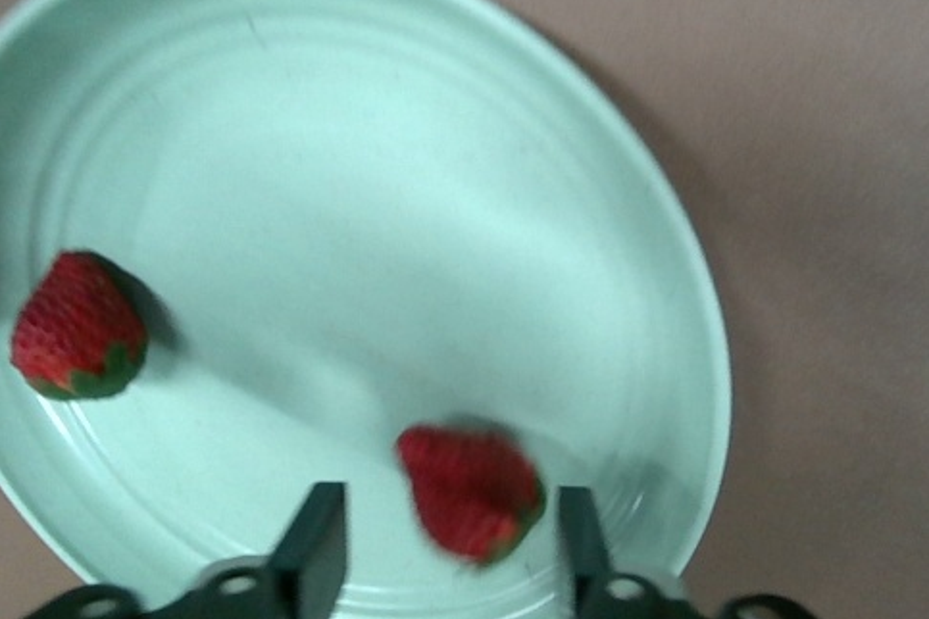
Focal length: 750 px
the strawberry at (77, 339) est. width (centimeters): 3.1
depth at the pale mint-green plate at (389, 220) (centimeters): 17.6
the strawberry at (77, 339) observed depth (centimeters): 18.2
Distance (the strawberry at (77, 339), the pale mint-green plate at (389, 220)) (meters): 0.083
